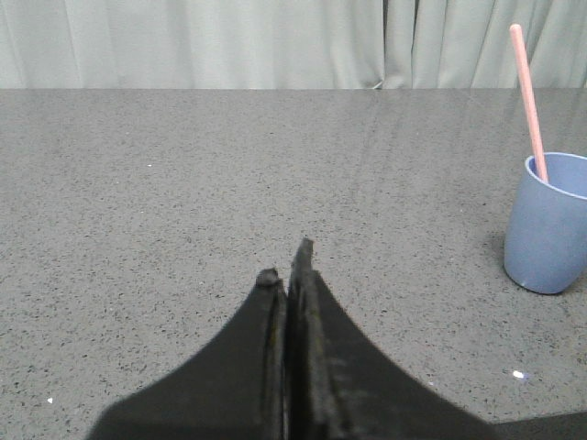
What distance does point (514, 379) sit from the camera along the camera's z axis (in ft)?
1.045

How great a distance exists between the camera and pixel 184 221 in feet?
1.511

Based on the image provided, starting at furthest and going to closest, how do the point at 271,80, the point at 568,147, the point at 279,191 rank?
the point at 271,80 > the point at 568,147 > the point at 279,191

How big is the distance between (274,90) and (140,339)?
0.566 m

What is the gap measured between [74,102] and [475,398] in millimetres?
681

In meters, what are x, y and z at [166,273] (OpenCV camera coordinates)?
(-0.112, 0.065, 0.394)

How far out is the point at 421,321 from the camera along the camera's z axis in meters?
0.360

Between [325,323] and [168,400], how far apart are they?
1.42 inches

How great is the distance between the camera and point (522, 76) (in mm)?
366

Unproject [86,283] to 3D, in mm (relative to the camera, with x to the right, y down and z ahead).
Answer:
(-174, 70, 379)

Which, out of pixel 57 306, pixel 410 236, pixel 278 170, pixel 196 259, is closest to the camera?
pixel 57 306

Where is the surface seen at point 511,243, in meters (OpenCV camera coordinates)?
(0.188, 0.038, 0.392)

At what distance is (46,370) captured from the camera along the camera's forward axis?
30.8cm

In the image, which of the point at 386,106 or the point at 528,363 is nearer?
the point at 528,363

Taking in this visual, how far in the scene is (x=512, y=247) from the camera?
39.3 cm

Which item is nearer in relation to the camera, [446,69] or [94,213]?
[94,213]

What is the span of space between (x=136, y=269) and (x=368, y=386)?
0.364m

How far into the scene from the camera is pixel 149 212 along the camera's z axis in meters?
0.470

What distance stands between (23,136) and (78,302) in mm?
350

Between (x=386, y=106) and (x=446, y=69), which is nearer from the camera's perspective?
(x=386, y=106)

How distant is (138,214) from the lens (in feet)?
1.535

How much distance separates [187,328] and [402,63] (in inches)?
25.48

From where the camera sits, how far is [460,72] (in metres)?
0.847
